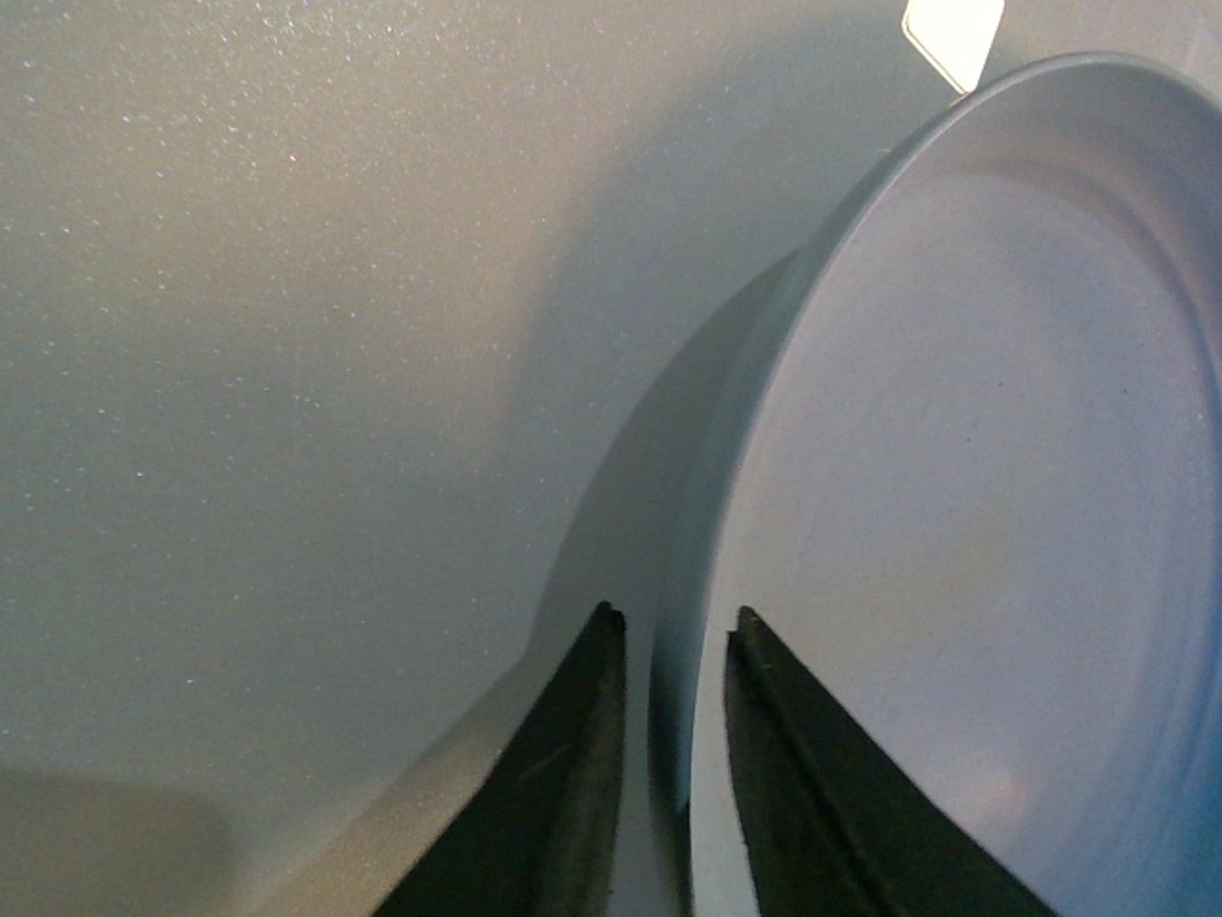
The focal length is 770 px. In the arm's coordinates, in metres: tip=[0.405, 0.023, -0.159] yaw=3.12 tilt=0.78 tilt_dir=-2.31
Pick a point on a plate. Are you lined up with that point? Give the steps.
Plate: pixel (957, 482)
Going straight down, the gripper lands at: (677, 629)
Offset right in the image: about 0.070 m
Offset up in the image: about 0.022 m
Image right, in the arm's axes = (cos(yaw), sin(yaw)) = (cos(3.12), sin(3.12)) = (-1.000, 0.022)
Image up, in the arm's axes = (-sin(yaw), cos(yaw)) = (-0.022, -1.000)
Move = offset right * image right + offset up * image up = 0.070 * (-1.000, 0.022) + 0.022 * (-0.022, -1.000) = (-0.070, -0.020) m
Target = tip + move = (0.405, 0.023) + (-0.070, -0.020) = (0.335, 0.003) m
Distance to move = sqrt((-0.070)^2 + (-0.020)^2) = 0.073 m
Lined up (within 0.02 m)? 0.073 >= 0.02, so no
